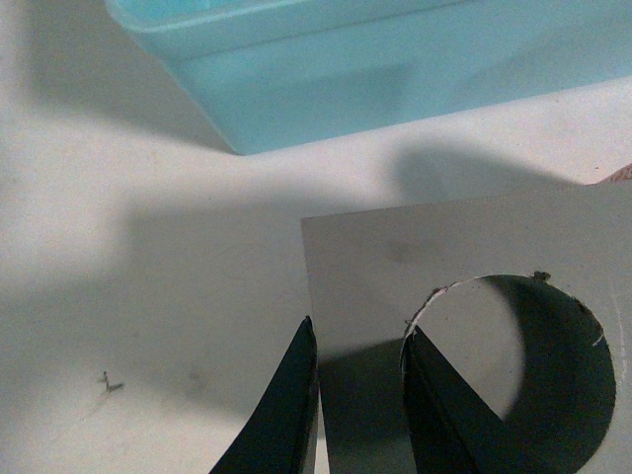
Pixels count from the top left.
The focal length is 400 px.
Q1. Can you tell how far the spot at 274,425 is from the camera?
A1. 0.066 meters.

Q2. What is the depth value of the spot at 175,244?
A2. 0.200 meters.

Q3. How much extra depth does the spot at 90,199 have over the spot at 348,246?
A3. 0.112 meters.

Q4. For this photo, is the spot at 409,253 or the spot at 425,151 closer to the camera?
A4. The spot at 409,253.

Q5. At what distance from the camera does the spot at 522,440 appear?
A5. 0.103 meters.

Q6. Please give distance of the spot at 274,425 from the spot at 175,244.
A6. 0.152 meters.

